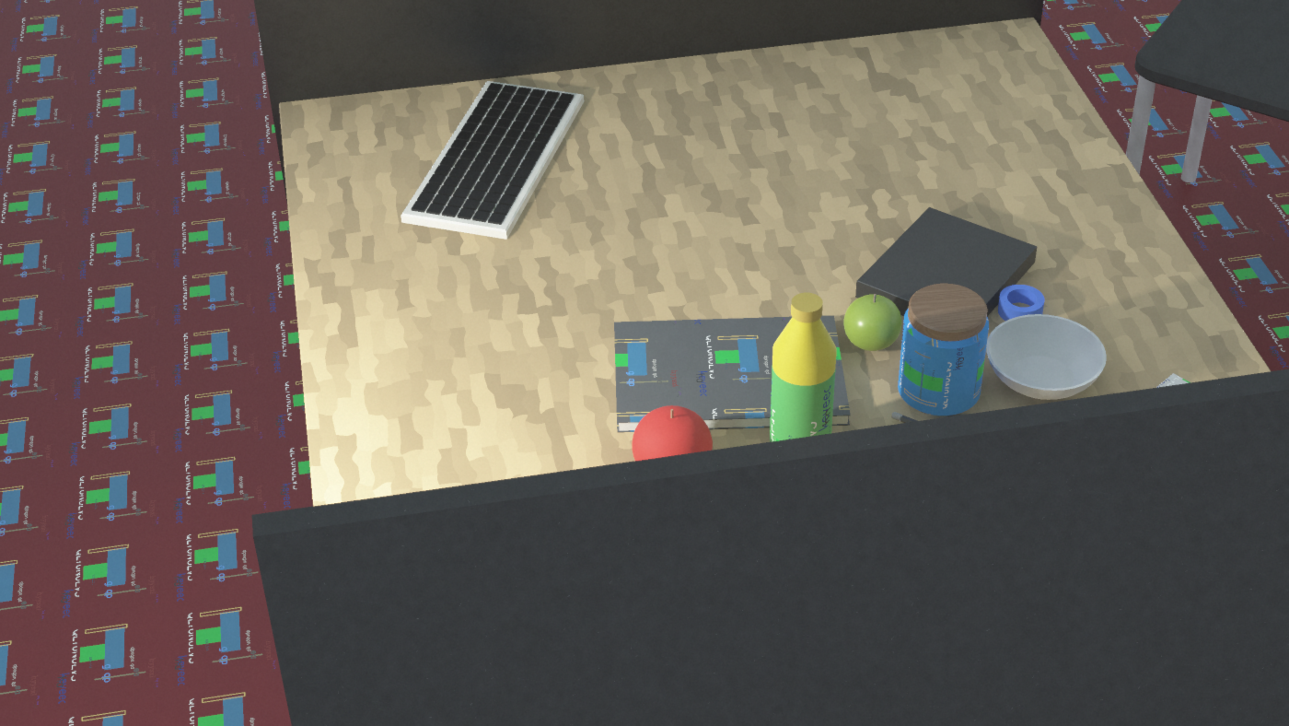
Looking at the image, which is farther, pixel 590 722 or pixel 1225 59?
pixel 1225 59

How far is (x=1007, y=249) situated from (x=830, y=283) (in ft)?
0.667

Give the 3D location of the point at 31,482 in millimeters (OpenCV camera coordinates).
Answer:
(-981, 191, 3136)

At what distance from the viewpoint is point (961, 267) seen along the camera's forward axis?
85.52 inches

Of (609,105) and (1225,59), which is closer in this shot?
(609,105)

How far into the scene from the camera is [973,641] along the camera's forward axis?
1441 mm

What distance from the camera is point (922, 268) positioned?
2.172 m

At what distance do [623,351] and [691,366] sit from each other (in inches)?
3.01

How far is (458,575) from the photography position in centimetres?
129.6

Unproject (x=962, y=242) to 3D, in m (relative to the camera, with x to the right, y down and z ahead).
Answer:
(0.359, -0.135, 2.207)

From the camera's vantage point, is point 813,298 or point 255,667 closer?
point 813,298

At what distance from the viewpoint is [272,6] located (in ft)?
7.897

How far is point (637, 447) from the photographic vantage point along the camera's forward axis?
6.298 ft

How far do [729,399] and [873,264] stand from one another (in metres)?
0.270

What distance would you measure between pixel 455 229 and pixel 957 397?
2.082ft

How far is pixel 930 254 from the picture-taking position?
7.188ft

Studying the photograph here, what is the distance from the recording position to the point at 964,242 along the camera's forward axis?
2.207 m
